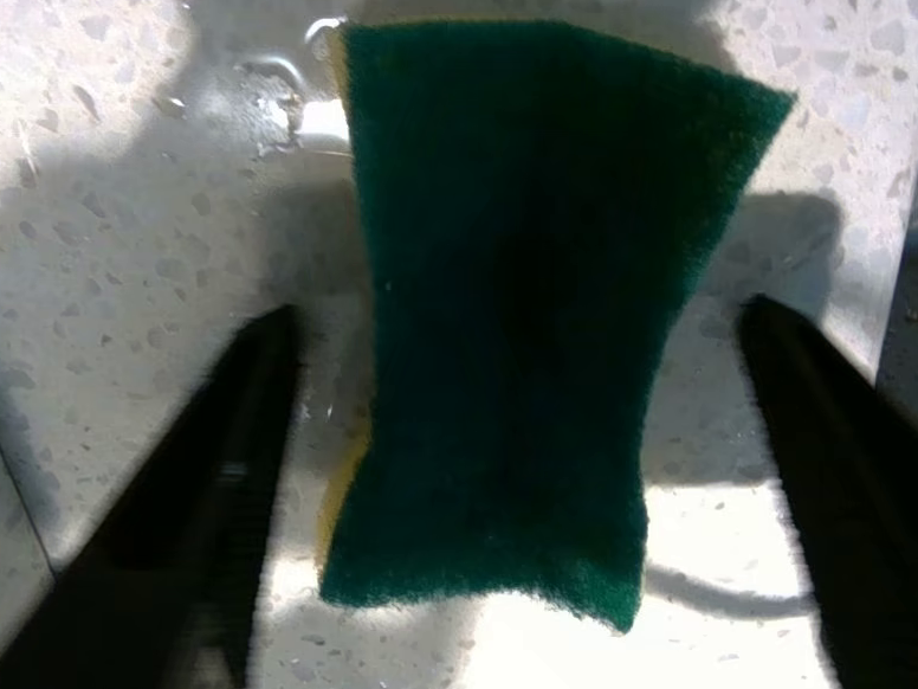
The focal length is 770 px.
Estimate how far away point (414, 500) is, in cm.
11.7
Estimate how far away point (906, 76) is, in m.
0.113
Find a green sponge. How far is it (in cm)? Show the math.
Position in the image: (557, 150)
Edges: (517, 589), (569, 26)
Size in the image = sqrt((569 - 517)^2 + (589 - 26)^2) = 565 px
Actual size: about 7.8 cm
Depth = focal length * actual size / size in the image = 770 * 7.8 / 565 = 10.6 cm
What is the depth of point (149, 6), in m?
0.111
